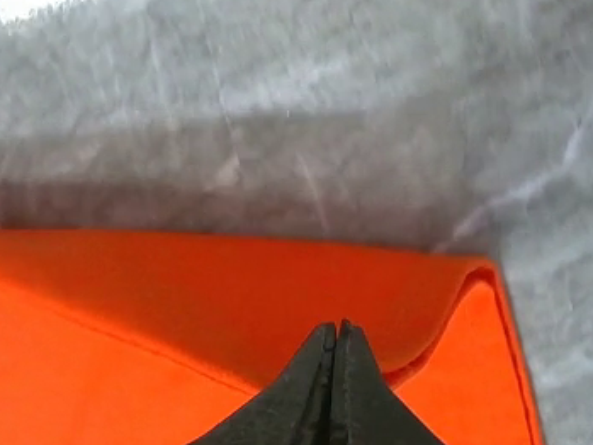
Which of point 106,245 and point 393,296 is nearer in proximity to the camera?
point 393,296

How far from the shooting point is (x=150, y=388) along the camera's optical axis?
27.9 cm

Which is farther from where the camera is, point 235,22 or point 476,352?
point 476,352

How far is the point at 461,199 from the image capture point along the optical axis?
0.670 feet

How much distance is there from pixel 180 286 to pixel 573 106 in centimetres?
13.1

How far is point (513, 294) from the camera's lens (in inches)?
8.55

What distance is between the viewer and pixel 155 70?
20.8cm

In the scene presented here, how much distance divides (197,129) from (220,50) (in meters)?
0.03

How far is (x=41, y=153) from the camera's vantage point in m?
0.23

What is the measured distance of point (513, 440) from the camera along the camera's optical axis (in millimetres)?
246

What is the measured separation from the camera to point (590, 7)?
0.17m

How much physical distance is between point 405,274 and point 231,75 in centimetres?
8.0

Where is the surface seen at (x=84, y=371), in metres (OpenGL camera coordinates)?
(-0.089, -0.063, -0.286)

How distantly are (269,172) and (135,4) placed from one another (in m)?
0.06

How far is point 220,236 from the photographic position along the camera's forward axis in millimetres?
233

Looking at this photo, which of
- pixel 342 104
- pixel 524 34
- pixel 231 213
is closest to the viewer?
pixel 524 34

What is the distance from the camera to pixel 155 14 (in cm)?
19.8

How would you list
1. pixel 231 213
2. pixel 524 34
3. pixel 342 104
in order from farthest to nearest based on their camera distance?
pixel 231 213 > pixel 342 104 > pixel 524 34

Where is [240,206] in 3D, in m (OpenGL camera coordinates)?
(-0.018, 0.005, -0.226)

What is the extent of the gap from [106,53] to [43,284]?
0.260ft

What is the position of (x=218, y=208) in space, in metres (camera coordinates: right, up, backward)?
(-0.026, 0.005, -0.228)

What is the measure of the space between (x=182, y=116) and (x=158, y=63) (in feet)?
0.06
